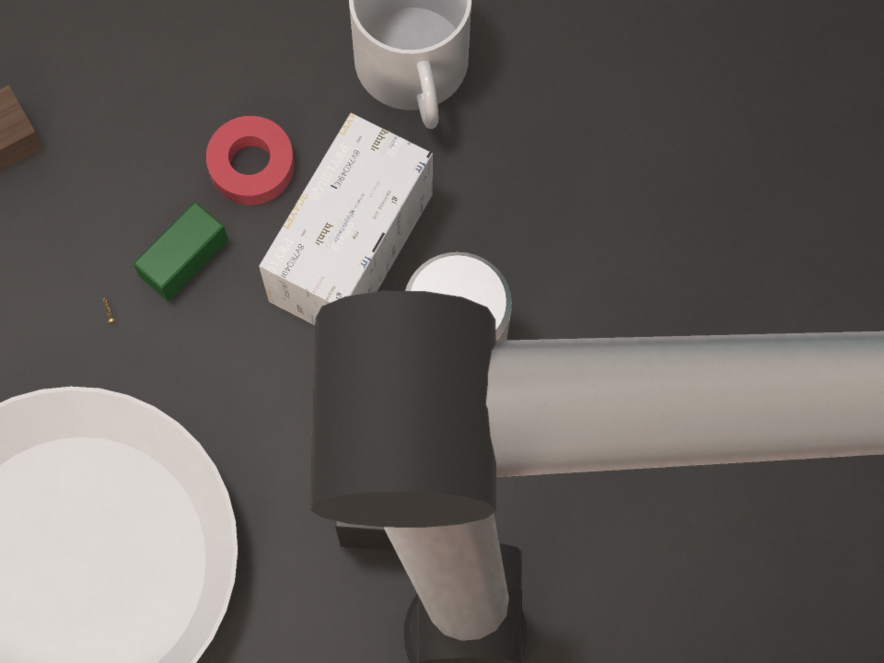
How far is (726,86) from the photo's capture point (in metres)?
1.343

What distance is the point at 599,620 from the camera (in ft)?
4.000

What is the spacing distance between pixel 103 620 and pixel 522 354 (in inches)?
26.99

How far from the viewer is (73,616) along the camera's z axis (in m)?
1.213

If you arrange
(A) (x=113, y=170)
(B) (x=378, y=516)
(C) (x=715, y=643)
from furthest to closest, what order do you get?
(A) (x=113, y=170)
(C) (x=715, y=643)
(B) (x=378, y=516)

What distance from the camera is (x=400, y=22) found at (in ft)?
4.436

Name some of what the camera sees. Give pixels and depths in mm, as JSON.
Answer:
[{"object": "block", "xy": [180, 251], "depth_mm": 1263}, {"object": "box", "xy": [348, 220], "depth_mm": 1219}]

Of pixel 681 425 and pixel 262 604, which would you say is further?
pixel 262 604

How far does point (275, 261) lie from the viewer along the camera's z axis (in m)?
1.209

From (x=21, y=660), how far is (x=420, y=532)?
0.601m

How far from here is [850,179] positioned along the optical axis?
4.333 ft

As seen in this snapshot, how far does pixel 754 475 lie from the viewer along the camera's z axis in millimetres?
1251

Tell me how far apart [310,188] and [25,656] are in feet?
1.264

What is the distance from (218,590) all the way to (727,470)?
0.377 m

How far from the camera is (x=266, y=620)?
3.993 feet

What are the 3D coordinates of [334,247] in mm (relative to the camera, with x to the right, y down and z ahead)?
(-76, -59, 1213)

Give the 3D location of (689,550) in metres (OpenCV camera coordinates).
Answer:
(0.178, 0.157, 1.235)

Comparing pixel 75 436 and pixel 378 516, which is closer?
pixel 378 516
